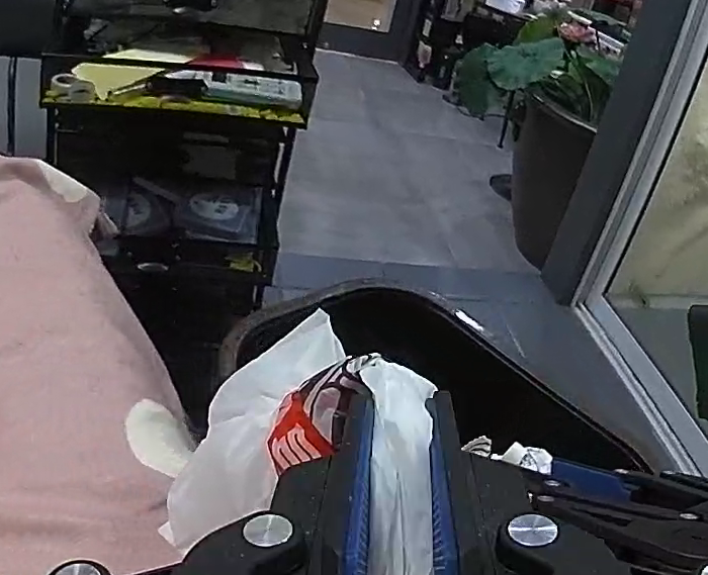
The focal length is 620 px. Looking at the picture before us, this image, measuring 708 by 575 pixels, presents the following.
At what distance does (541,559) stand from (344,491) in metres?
0.03

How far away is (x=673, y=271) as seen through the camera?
172.1 cm

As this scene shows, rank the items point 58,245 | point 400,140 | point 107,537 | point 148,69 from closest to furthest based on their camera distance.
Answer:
point 107,537 → point 58,245 → point 148,69 → point 400,140

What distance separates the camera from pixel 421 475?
0.353 ft

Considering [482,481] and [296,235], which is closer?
[482,481]

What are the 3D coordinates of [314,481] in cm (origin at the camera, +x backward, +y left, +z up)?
(-9.4, 0.6, -3.0)

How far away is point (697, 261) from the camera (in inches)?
67.95

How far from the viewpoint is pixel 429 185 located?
262.4 centimetres

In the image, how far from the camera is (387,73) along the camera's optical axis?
409.0cm

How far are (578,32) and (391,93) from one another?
5.466ft

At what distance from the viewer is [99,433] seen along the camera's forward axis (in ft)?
0.81

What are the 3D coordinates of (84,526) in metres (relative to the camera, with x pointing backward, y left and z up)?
(-0.204, 0.101, -0.089)

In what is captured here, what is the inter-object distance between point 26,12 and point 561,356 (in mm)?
1473

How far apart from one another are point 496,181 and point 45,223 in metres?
2.65

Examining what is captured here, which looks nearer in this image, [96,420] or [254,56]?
[96,420]

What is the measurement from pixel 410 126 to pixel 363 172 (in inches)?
30.76

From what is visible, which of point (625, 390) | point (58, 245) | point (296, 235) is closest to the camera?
point (58, 245)

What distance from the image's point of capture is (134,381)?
29.0 cm

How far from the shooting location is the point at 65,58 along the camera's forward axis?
63.0 cm

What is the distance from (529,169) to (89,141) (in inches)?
64.83

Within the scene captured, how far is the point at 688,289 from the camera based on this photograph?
5.857ft

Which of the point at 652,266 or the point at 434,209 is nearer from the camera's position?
the point at 652,266

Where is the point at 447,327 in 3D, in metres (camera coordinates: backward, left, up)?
(-0.486, -0.073, -0.032)
